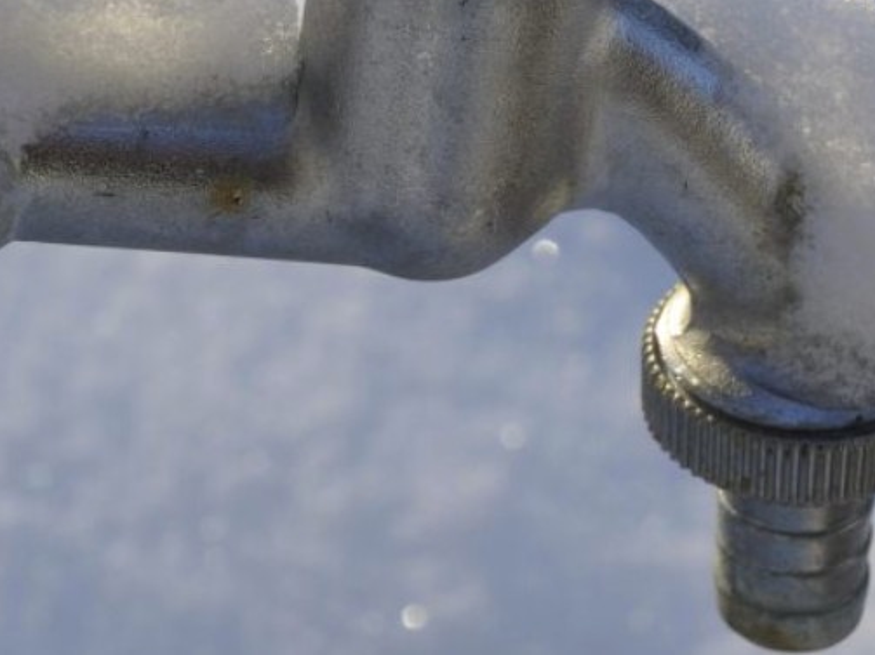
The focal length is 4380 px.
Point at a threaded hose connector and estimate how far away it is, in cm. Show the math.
Location: (788, 492)
Opposite edges: (658, 304), (863, 610)
Size in the image = sqrt((863 - 658)**2 + (610 - 304)**2) = 368 px
Actual size ~ 4.2 cm
Depth = focal length * actual size / size in the image = 4380 * 4.2 / 368 = 50.0 cm
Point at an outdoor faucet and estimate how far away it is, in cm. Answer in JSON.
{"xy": [496, 112], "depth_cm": 46.2}
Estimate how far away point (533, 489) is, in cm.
70.8
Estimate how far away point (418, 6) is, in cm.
45.1
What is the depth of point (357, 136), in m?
0.46
